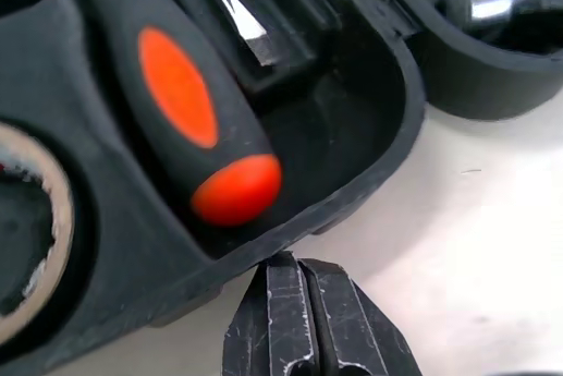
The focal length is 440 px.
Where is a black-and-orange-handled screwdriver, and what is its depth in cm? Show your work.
Pixel: (198, 121)
Endpoints: (141, 126), (230, 74)
Apparent span = sqrt((230 - 141)**2 + (126 - 74)**2) = 103 px
True span ~ 2.5 cm
Distance from the camera = focal length * true span / apparent span = 440 * 2.5 / 103 = 10.7 cm
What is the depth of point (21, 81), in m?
0.10
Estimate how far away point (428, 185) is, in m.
0.13
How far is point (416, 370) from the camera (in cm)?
6.6
